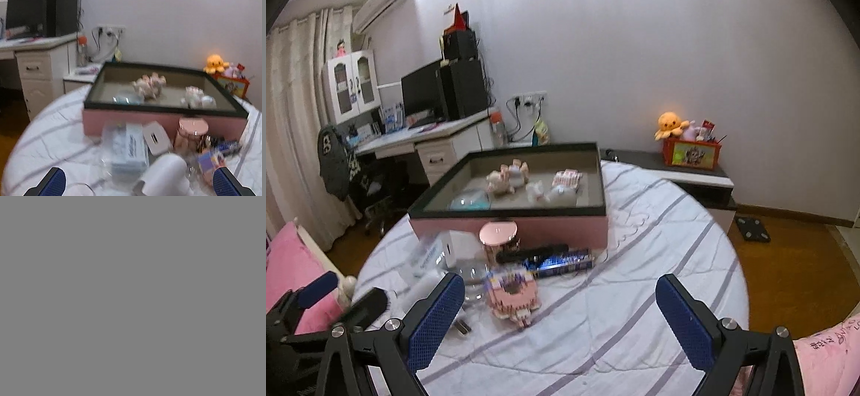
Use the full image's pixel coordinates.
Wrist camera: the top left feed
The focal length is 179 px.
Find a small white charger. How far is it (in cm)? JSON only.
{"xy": [157, 137], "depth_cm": 22.6}
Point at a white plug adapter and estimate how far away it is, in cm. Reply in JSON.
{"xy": [167, 184], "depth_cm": 16.1}
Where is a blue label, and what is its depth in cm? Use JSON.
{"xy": [126, 151], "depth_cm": 21.2}
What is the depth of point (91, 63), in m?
1.48
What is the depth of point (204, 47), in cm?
132.1
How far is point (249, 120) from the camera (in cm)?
36.2
